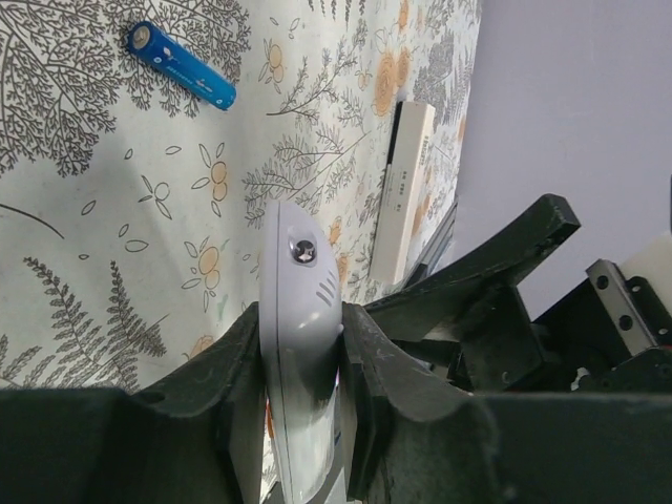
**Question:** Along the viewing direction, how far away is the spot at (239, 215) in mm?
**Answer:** 201 millimeters.

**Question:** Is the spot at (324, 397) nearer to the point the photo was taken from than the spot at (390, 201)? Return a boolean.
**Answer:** True

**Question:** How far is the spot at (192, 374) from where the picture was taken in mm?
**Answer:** 87 millimeters.

